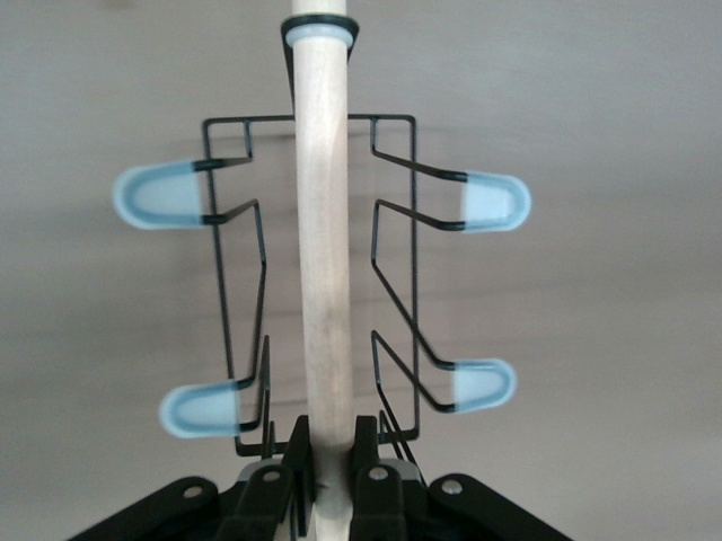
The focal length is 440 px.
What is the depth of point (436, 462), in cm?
44.5
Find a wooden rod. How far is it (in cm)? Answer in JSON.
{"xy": [319, 56], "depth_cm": 11.4}
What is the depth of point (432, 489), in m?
0.109
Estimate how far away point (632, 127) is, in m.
0.358
